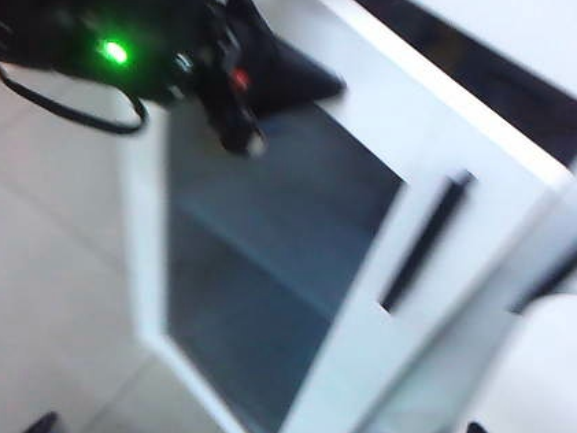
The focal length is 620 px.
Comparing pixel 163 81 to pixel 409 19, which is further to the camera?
pixel 409 19

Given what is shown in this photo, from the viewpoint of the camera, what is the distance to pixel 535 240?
1.373ft

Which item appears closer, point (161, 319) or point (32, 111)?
point (161, 319)

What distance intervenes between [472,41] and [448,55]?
1.9cm

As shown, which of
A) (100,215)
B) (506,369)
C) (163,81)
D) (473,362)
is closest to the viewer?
(163,81)

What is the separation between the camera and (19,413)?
1050mm

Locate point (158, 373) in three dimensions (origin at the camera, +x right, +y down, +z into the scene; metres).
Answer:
(-0.226, 0.274, 1.118)

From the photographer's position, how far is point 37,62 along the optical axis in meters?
0.281

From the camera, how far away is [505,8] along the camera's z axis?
1.071 feet

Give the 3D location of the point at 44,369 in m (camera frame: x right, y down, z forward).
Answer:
(-0.412, 0.258, 1.096)

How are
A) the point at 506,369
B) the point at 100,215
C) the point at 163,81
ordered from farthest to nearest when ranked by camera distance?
1. the point at 100,215
2. the point at 506,369
3. the point at 163,81

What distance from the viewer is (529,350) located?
1.224ft

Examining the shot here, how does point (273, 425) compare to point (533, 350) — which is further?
point (273, 425)

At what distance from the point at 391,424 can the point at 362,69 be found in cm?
50.4

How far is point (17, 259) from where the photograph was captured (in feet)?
3.945

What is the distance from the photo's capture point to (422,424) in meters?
0.683

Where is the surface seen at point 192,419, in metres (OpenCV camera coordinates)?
(-0.161, 0.343, 1.082)

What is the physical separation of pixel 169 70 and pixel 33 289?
3.237 ft

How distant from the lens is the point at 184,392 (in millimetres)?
1106

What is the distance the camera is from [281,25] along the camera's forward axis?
37.6cm

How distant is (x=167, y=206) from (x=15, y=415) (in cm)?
52.0

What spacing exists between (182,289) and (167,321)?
0.366ft

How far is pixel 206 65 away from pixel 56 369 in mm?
932
